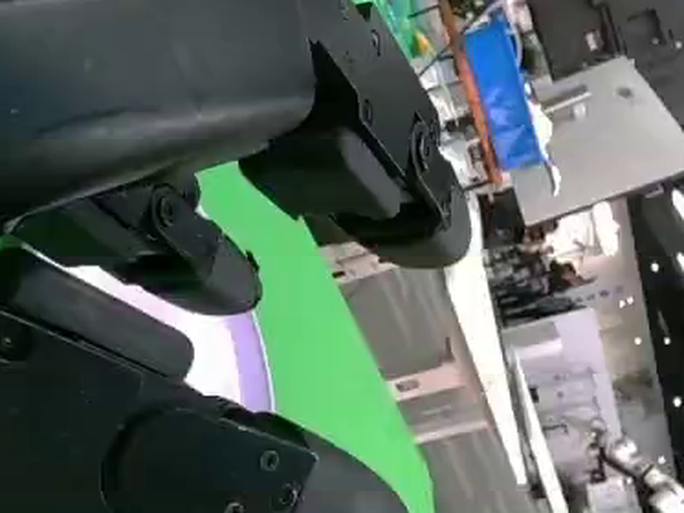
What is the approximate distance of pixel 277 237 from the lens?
595 millimetres

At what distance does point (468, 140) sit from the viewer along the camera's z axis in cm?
122.1

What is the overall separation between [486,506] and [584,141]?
3203mm

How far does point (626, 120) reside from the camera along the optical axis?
1626mm

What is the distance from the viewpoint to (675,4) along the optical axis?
235.1 cm

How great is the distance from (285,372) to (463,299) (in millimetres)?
961

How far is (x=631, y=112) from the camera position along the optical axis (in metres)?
1.641

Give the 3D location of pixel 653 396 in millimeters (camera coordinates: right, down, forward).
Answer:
(2131, 966, 4902)

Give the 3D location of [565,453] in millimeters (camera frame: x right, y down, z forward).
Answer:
(1164, 1032, 3709)

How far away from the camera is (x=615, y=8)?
238.5cm

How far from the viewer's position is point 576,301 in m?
4.997

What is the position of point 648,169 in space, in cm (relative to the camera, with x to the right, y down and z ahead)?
(61.3, -17.4, 147.3)

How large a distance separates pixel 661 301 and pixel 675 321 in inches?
6.57

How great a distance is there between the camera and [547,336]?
4.873 m

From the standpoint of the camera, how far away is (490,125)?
121.3 cm
